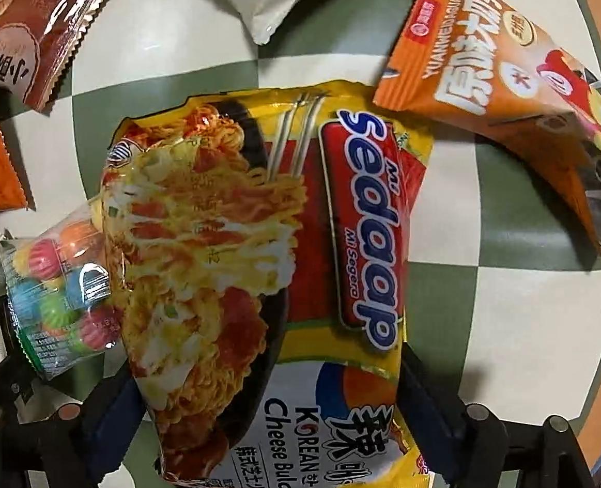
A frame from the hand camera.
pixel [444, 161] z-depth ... 10.2 centimeters
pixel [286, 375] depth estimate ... 7.8 centimeters
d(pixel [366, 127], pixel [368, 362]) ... 6.2 centimeters
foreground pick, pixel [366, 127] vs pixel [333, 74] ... pixel [366, 127]
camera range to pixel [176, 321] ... 7.6 centimeters
